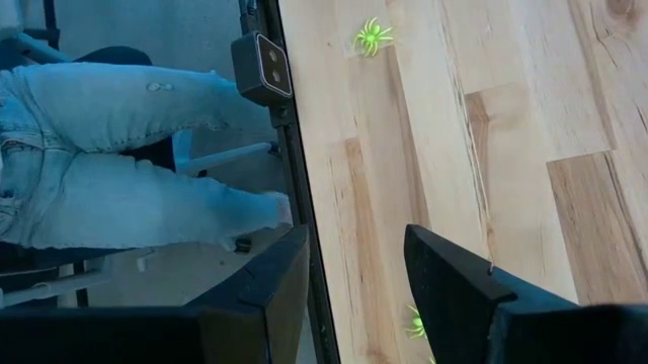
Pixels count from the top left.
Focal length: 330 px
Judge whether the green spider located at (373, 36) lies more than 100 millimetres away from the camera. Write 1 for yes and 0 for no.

1

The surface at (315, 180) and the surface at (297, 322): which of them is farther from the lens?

The surface at (315, 180).

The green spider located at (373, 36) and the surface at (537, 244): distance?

About 208 millimetres.

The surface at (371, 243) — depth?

About 275 millimetres.

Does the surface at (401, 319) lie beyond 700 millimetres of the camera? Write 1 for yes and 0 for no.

0

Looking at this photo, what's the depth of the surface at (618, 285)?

About 222 millimetres.

